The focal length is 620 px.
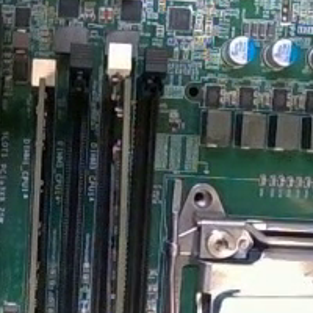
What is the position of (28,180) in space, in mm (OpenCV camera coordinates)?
(-39, 7, 184)

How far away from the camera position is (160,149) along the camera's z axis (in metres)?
0.190

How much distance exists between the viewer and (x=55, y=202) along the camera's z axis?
183 mm

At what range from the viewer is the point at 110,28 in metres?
0.187

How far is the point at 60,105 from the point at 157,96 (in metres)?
0.029

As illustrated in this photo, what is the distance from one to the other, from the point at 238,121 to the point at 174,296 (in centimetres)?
5.6

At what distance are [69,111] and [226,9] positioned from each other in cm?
5.7

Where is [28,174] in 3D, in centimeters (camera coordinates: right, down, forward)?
(-3.9, 0.5, 18.4)

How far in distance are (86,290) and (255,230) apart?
0.054 metres

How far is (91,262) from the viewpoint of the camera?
18.5cm

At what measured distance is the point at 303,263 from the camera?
0.193 m

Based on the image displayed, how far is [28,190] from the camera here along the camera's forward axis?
0.184m

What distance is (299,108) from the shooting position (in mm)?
196

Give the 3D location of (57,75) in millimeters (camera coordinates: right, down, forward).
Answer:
(-28, -22, 169)

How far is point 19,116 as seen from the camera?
183 mm

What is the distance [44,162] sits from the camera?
0.180m
